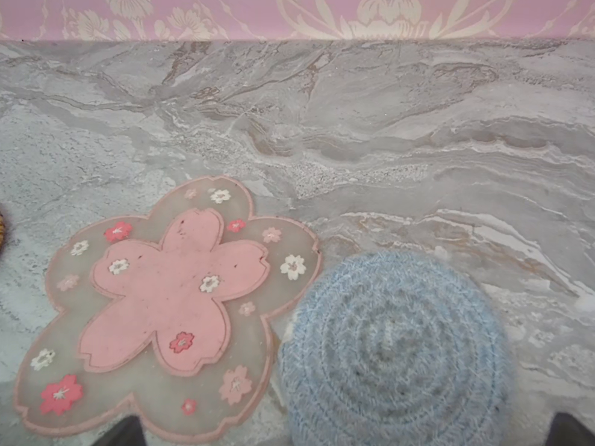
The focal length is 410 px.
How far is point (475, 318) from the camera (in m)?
0.195
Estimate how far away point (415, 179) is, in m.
0.266
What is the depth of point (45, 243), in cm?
24.8
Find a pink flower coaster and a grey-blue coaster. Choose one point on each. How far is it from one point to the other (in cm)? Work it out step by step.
Pink flower coaster: at (168, 286), depth ≈ 22.1 cm
Grey-blue coaster: at (394, 356), depth ≈ 18.7 cm
Difference across the image ≈ 12.0 cm
Depth difference = 22.1 - 18.7 = 3.4 cm
Distance = sqrt(difference across the image^2 + depth difference^2) = sqrt(12.0^2 + 3.4^2) = 12.5 cm
